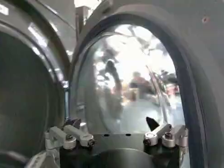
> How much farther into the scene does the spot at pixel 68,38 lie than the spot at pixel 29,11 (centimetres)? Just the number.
18.4
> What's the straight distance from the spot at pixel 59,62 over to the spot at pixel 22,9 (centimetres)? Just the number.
17.8
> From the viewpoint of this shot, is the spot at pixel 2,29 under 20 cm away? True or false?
False
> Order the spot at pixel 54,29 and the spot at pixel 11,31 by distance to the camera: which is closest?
spot at pixel 11,31
